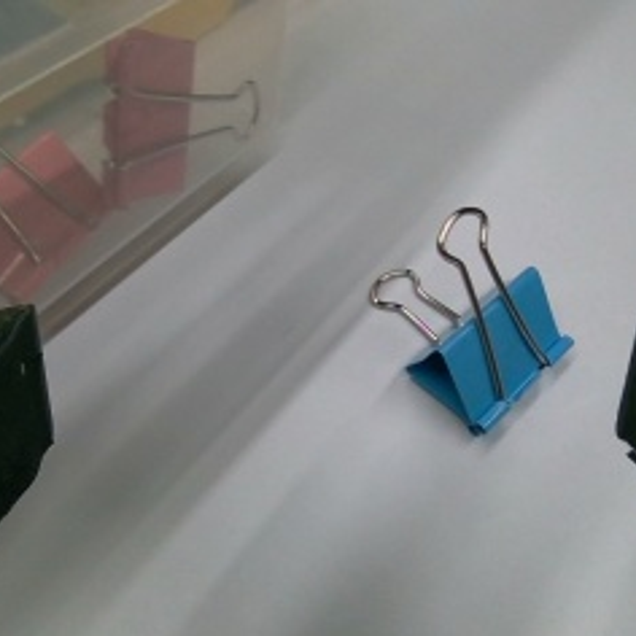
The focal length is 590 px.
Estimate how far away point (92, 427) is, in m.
0.156
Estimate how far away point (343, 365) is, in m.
0.168
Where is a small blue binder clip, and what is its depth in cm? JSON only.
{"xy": [478, 370], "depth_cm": 15.2}
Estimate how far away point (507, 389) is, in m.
0.157
